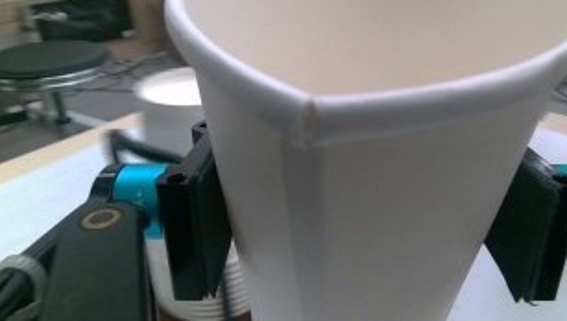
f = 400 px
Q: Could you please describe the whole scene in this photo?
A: A black gripper with bright blue parts is holding a white paper cup close to the camera, with its jaws on either side. Behind it, another white cup stands on a light-coloured work surface. In the blurry background, there is a round stool with a dark seat on a grey floor.
Q: Give me the depth of pixel 124,102. Roughly is fine. Answer in a sentence.
A: In this image, the depth of pixel 124,102 is roughly 2112 mm.
Q: Depth comparison between pixel 187,117 and pixel 146,200: which is farther? Answer in a sentence.
A: For pixel 187,117 versus pixel 146,200, the deeper object is pixel 187,117.
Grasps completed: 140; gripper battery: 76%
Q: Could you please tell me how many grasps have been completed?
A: 140 grasps
Q: Guess how far pixel 109,13 is from the lens. Roughly is fine. Answer in a sentence.
A: The scene depth at pixel 109,13 is 2582 mm.
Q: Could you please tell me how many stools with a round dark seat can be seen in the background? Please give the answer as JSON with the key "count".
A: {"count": 1}
Q: Which lies at the greater depth: the single white paper cup seen at 386,146 or pixel 167,95? Answer in a sentence.
A: Of the single white paper cup seen at 386,146 and pixel 167,95, the more distant from the viewpoint is pixel 167,95.
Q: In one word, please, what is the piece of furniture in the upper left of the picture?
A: Stool
